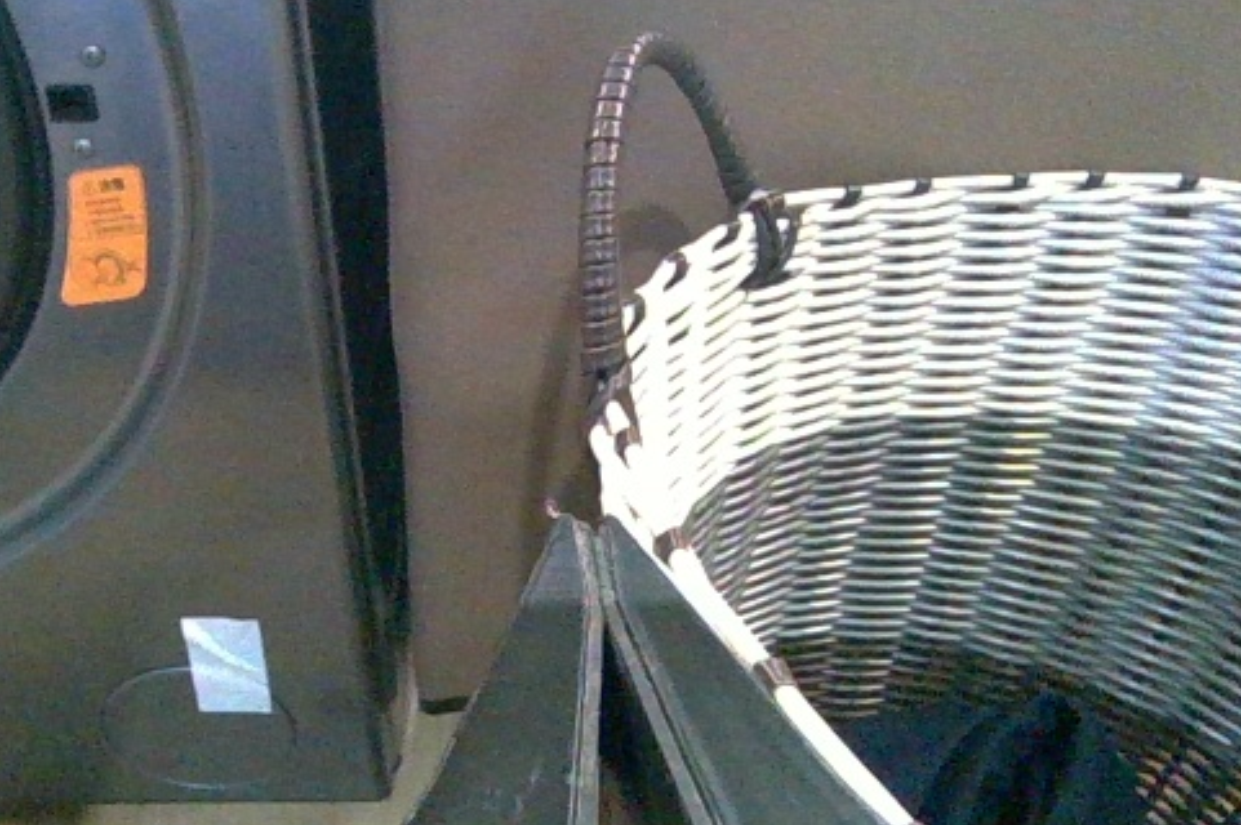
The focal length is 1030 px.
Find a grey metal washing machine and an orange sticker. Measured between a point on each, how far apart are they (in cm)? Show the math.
Grey metal washing machine: pixel (27, 509), depth ≈ 50.7 cm
Orange sticker: pixel (107, 238), depth ≈ 43.0 cm
Gap across the image ≈ 14.5 cm
Depth gap = 50.7 - 43.0 = 7.7 cm
Total distance = sqrt(gap across the image^2 + depth gap^2) = sqrt(14.5^2 + 7.7^2) = 16.4 cm
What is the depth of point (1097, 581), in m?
0.507
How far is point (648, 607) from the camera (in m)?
0.083
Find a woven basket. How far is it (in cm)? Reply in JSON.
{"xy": [955, 436], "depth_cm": 47.4}
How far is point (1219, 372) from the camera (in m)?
0.447
